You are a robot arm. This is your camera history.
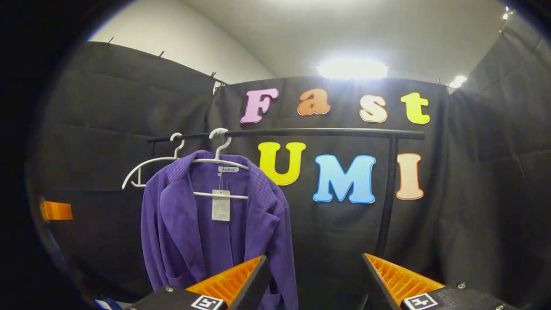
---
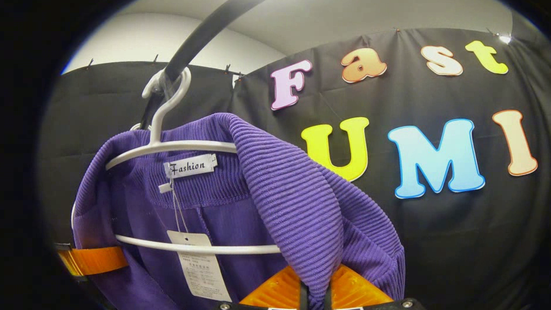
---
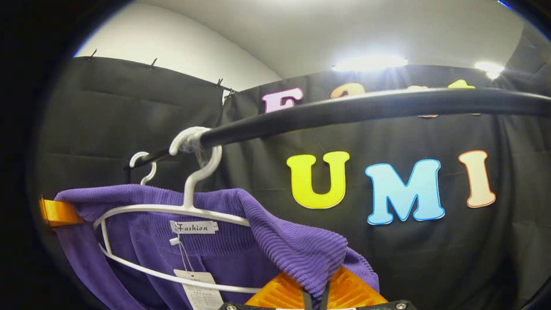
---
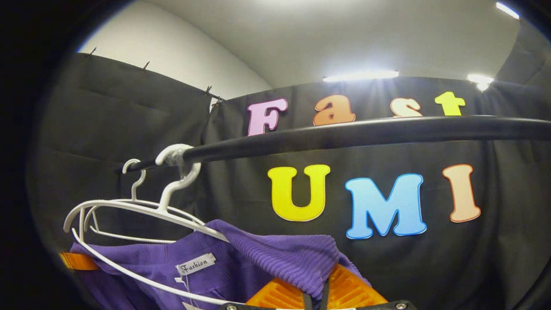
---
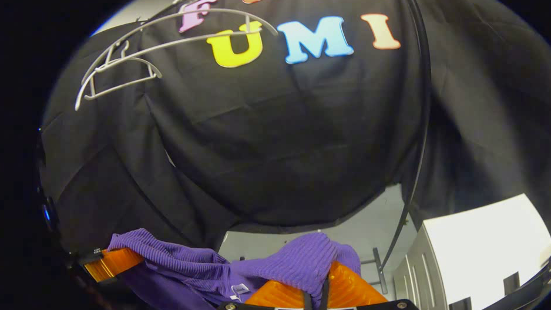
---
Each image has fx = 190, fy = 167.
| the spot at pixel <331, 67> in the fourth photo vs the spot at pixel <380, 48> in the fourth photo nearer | The spot at pixel <380, 48> in the fourth photo |
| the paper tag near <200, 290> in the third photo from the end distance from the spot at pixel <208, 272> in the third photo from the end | 0.037 metres |
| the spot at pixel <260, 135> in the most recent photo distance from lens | 1.066 metres |
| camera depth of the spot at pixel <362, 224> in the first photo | 0.913 metres |
